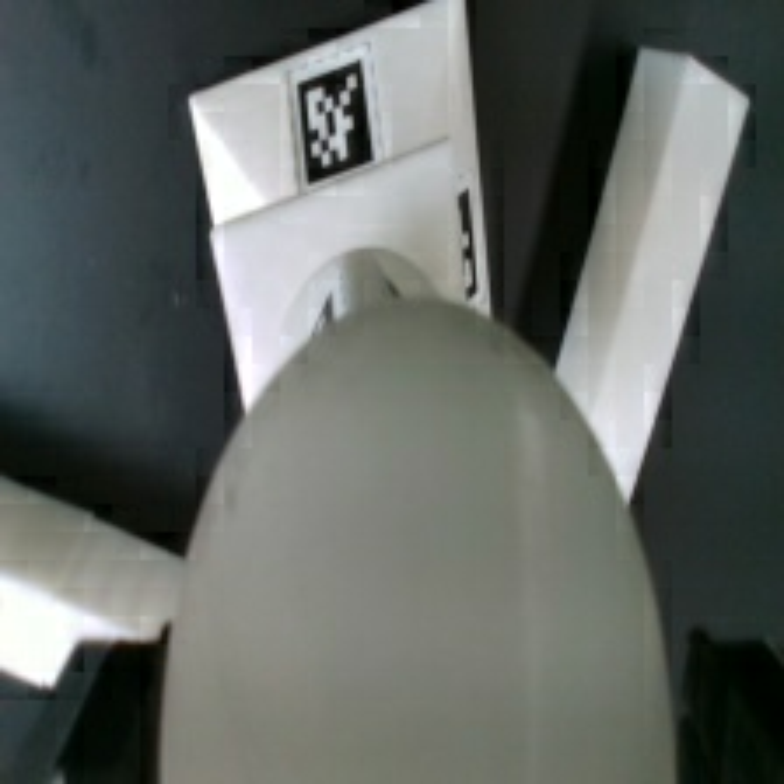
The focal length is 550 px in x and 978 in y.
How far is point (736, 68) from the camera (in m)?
0.189
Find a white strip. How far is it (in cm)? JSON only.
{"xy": [680, 124], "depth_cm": 16.0}
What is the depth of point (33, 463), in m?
0.196
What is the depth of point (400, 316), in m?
0.073
